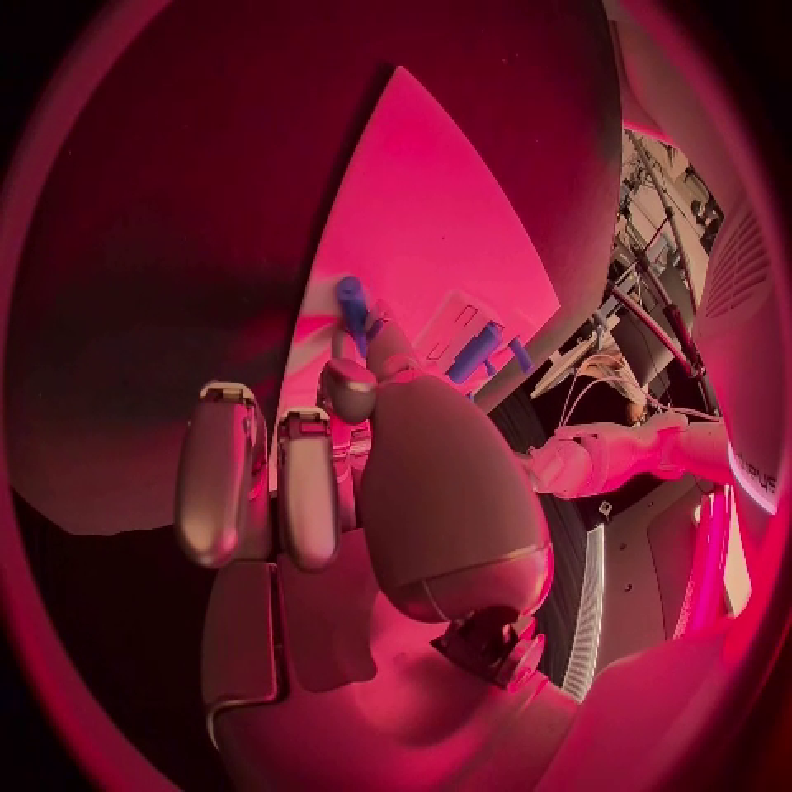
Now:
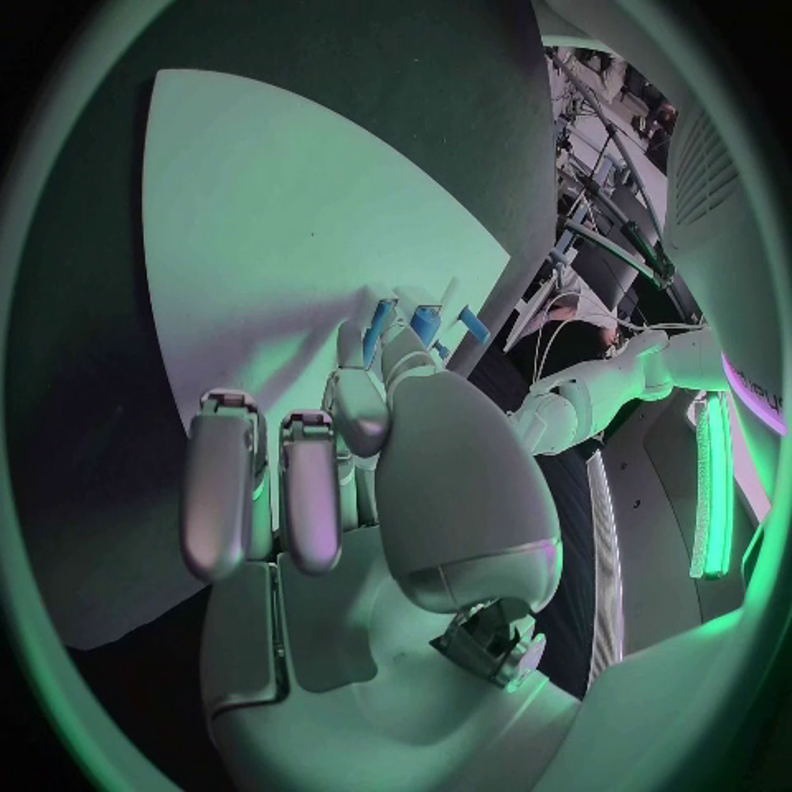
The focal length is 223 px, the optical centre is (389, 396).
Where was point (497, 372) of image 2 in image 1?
[519, 415]
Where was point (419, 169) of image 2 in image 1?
[515, 214]
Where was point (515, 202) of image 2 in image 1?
[574, 259]
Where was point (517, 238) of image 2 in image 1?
[569, 291]
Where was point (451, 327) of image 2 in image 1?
[499, 351]
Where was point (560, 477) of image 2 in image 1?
[560, 539]
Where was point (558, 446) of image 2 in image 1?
[570, 490]
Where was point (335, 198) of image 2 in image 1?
[461, 216]
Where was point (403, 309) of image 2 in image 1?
[477, 318]
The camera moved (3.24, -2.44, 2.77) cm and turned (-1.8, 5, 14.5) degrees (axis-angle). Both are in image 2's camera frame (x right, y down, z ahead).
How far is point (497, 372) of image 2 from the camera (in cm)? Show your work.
Same point in image 1: (519, 415)
Lens distortion: too large to triangulate
Depth ≈ 236.0 cm
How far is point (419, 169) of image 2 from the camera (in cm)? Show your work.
Same point in image 1: (515, 214)
Lens distortion: too large to triangulate
Depth ≈ 9.6 cm
